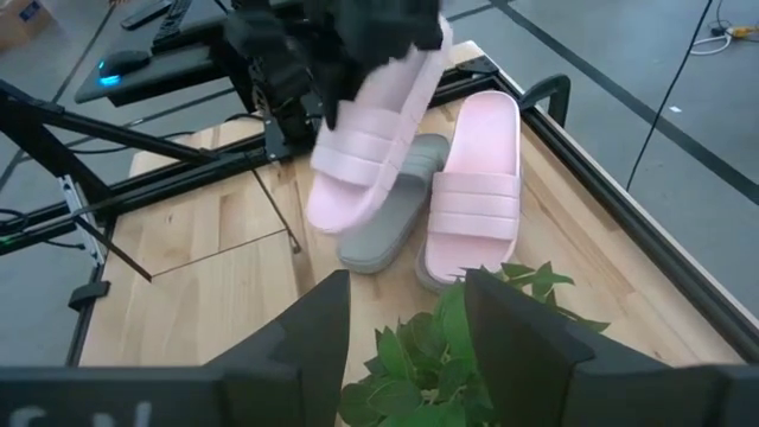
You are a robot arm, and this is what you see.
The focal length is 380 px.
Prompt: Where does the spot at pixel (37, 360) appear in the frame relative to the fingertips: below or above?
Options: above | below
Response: below

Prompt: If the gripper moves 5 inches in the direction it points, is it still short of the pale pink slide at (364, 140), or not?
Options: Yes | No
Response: Yes

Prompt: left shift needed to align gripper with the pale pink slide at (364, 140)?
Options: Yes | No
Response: Yes

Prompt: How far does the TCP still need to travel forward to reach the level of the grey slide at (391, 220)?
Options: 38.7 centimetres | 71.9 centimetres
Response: 38.7 centimetres

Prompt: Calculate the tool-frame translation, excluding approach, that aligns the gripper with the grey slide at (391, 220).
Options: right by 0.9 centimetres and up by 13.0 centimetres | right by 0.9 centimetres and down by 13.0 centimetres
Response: right by 0.9 centimetres and down by 13.0 centimetres

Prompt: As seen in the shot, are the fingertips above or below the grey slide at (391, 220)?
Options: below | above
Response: below

